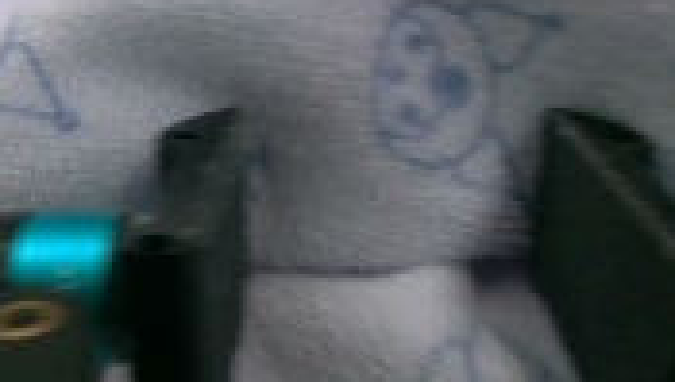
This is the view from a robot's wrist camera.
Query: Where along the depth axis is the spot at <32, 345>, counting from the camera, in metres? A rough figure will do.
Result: about 0.07 m
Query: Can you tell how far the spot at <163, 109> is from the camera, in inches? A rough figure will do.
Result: about 4 in
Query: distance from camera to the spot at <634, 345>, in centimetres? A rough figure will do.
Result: about 8 cm
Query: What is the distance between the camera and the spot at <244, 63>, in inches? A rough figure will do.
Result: about 4 in
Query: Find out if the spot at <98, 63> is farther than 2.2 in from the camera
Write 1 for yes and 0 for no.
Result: 1
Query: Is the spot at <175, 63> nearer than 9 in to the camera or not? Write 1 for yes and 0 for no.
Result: 1
